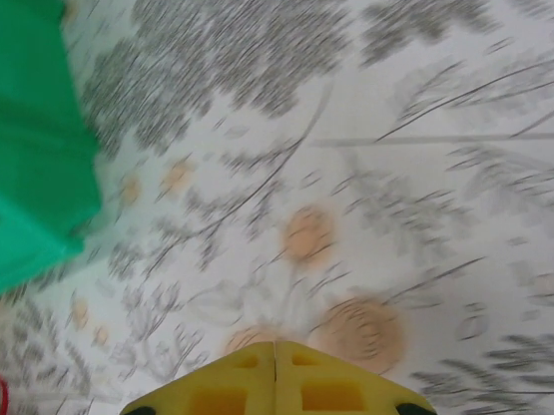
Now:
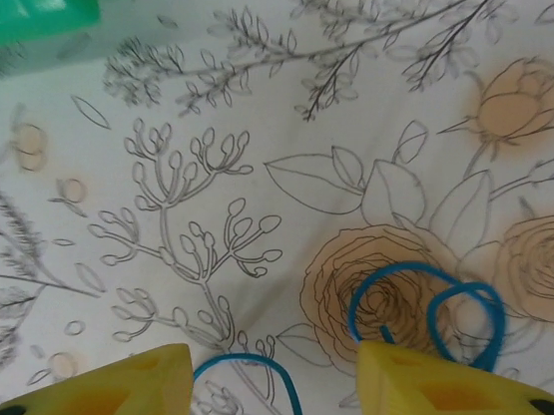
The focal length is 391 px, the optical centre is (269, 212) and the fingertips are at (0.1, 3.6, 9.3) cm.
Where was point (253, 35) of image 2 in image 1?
[170, 229]
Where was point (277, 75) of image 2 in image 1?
[184, 248]
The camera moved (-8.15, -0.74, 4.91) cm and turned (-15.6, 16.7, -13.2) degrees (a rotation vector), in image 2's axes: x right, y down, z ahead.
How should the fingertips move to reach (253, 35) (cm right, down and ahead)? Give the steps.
In image 1: (170, 229)
Lens distortion: small
Without the rotation = (170, 229) rotated by (15.6, -16.7, 13.2) degrees = (41, 74)
Shift in x = 41 - 253 = -212 px
Pixels from centre = 41 - 269 = -228 px
Depth = (focal length · move right - pixels from centre · move ahead) / shift = (391 · (-8.15) - (-228) · 4.91) / (-212) = (-3186.65 - (-1119.48)) / (-212) = -2067.17 / (-212) = 9.8 cm
Right of the camera = (x - centre x) · depth / focal length = (253 - 269) · 9.8 / 391 = -0.4 cm
Down from the camera = (y - centre y) · depth / focal length = (35 - 212) · 9.8 / 391 = -4.4 cm
From the fingertips = (right, down, depth) - fingertips = (-0.4, -4.4, 9.8) - (0.1, 3.6, 9.3) = (-0.5, -8.0, 0.5) cm
Between the fingers? no
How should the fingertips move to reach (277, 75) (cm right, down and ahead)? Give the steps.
In image 1: (184, 248)
Lens distortion: small
Without the rotation = (184, 248) rotated by (15.6, -16.7, 13.2) degrees = (56, 101)
Shift in x = 56 - 277 = -221 px
Pixels from centre = 56 - 269 = -213 px
Depth = (focal length · move right - pixels from centre · move ahead) / shift = (391 · (-8.15) - (-213) · 4.91) / (-221) = (-3186.65 - (-1045.83)) / (-221) = -2140.82 / (-221) = 9.7 cm
Right of the camera = (x - centre x) · depth / focal length = (277 - 269) · 9.7 / 391 = 0.2 cm
Down from the camera = (y - centre y) · depth / focal length = (75 - 212) · 9.7 / 391 = -3.4 cm
From the fingertips = (right, down, depth) - fingertips = (0.2, -3.4, 9.7) - (0.1, 3.6, 9.3) = (0.1, -7.0, 0.4) cm
Between the fingers? no
